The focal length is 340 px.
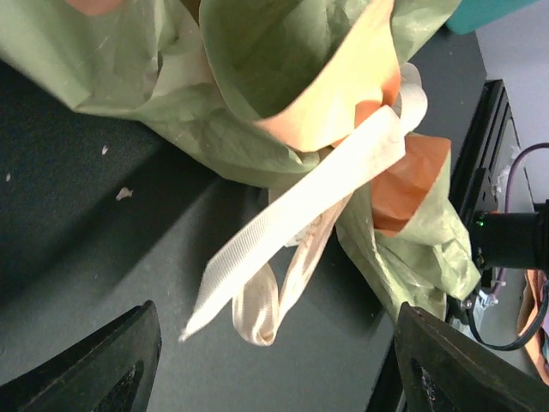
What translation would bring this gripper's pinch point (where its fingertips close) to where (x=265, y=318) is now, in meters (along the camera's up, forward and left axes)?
(-0.014, 0.047, 0.005)

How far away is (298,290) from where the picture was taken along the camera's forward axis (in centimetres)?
15.2

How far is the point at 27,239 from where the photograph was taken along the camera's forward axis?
0.108m

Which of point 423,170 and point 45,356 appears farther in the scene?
point 423,170

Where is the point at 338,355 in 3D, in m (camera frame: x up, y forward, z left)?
(-0.097, 0.221, -0.042)

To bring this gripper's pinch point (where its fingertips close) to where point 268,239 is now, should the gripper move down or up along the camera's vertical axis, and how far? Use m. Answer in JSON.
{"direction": "up", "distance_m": 0.022}

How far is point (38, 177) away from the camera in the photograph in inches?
4.35

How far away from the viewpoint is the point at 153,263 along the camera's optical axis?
0.449 ft

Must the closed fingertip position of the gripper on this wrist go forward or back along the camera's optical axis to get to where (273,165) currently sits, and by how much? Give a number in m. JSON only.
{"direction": "forward", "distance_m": 0.025}

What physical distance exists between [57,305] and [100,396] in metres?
0.061

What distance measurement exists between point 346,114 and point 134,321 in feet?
0.319

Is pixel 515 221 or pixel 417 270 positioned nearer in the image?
pixel 417 270

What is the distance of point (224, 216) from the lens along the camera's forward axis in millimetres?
162

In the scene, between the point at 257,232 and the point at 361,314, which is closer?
the point at 257,232

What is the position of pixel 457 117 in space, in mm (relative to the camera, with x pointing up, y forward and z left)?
(108, 395, -216)

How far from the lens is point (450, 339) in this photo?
7.0cm

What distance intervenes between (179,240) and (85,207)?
0.040 m

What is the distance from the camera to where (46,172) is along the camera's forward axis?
0.112 m

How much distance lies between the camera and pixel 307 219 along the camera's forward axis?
127mm

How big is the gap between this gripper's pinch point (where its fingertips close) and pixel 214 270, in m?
0.028

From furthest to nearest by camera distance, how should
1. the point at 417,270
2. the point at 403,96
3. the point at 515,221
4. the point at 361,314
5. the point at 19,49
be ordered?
the point at 515,221 → the point at 361,314 → the point at 417,270 → the point at 403,96 → the point at 19,49

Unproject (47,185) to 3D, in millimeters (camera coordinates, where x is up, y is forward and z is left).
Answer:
(8, 112, 77)

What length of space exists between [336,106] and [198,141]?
0.052 m

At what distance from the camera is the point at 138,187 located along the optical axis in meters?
0.134

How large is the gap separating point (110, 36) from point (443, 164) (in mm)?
151

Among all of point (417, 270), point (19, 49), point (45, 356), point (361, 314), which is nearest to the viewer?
point (19, 49)

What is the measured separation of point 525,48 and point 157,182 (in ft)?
1.997
